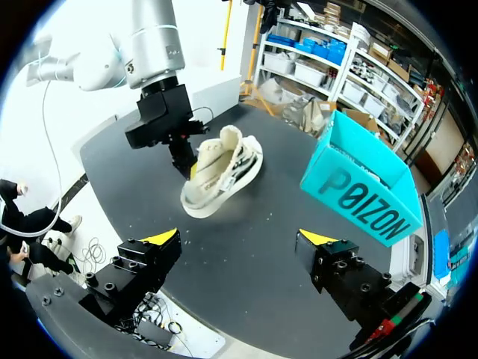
1. If this photo were flipped vertically, top to bottom, would the teal shoebox be on the left or right side of the shoe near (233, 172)?
Right
2. A card covers exactly one half of the image, right or left. Which half must it be if the teal shoebox is showing?
Left
